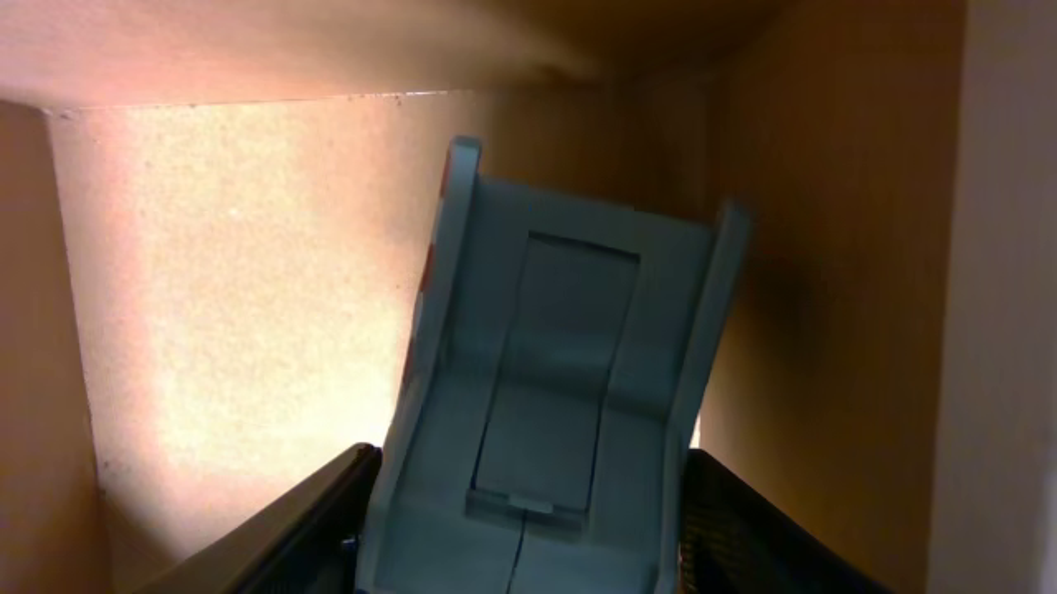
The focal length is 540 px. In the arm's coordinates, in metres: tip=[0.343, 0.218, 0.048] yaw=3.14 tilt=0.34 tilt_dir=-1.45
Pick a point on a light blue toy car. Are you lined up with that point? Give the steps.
Light blue toy car: pixel (554, 380)
Where the gripper would land: (522, 491)
Error right in the picture ≈ 0.005 m
Error up in the picture ≈ 0.022 m
Picture right, in the arm's axes = (cos(yaw), sin(yaw)) = (cos(3.14), sin(3.14)) = (-1.000, 0.002)
Picture up, in the arm's axes = (-sin(yaw), cos(yaw)) = (-0.002, -1.000)
Move = error right * picture right + error up * picture up = 0.005 * (-1.000, 0.002) + 0.022 * (-0.002, -1.000) = (-0.005, -0.022) m
New position = tip + move = (0.343, 0.218) + (-0.005, -0.022) = (0.338, 0.196) m
Length of the move = sqrt((-0.005)^2 + (-0.022)^2) = 0.023 m
Lined up (within 0.02 m)? 0.023 >= 0.02, so no
